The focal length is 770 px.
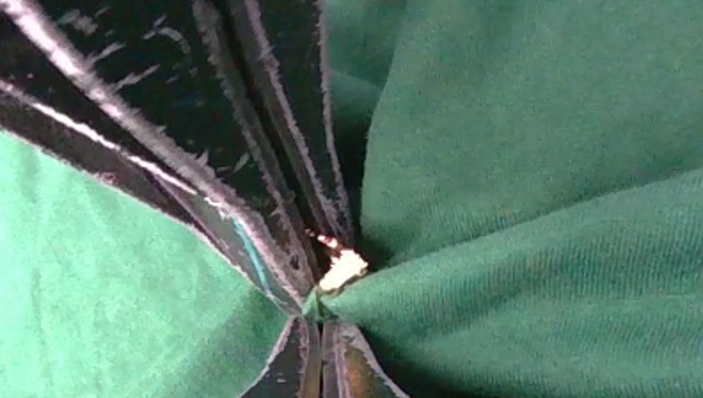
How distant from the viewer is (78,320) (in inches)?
8.25

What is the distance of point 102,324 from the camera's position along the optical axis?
20.4cm

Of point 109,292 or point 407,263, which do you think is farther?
point 109,292

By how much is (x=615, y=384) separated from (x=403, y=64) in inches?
3.00

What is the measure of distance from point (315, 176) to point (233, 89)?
26 millimetres

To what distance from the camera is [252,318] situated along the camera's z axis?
173 mm

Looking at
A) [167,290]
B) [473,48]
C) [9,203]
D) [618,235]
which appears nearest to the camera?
[618,235]

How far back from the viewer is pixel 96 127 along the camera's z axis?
0.12 meters

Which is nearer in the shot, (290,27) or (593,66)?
(290,27)

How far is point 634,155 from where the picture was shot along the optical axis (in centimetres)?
14.5

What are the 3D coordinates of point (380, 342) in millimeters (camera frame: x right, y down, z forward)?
(6, 28, 147)

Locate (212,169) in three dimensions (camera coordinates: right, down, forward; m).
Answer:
(-0.020, -0.004, 0.110)

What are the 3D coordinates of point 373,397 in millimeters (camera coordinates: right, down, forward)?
(3, 26, 98)

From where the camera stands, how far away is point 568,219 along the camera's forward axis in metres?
0.14

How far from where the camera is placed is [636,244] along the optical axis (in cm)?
13.1

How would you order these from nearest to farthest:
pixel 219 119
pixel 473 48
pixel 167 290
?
pixel 219 119 < pixel 473 48 < pixel 167 290

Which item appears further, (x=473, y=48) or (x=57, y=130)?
(x=473, y=48)

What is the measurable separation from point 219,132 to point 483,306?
61mm

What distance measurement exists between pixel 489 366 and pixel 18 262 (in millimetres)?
153

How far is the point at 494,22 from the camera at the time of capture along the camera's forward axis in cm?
15.8

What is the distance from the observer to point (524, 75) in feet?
0.51

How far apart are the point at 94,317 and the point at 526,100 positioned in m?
0.13
